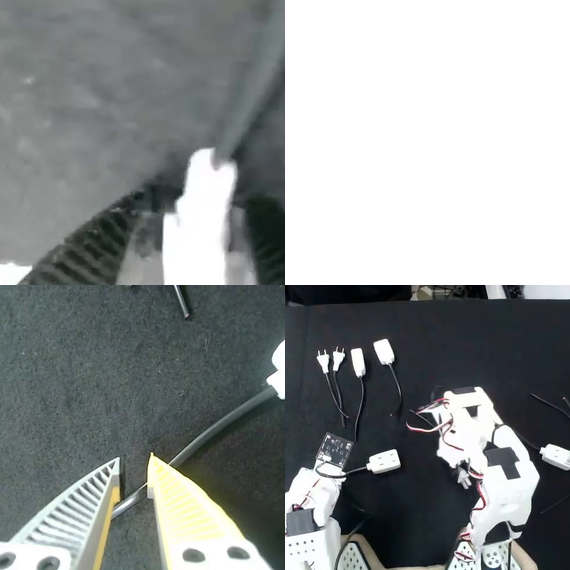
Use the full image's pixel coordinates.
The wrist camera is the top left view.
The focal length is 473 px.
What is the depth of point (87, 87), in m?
0.102
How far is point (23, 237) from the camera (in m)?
0.187
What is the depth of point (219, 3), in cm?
7.6
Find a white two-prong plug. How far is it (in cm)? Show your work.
Location: (199, 233)
Opposite edges: (163, 223), (227, 228)
Size in pixels = √((227 − 163)² + (228 − 223)²) = 64 px
Real size ≈ 1.7 cm
Depth = focal length × real size / size in pixels = 473 × 1.7 / 64 = 12.6 cm
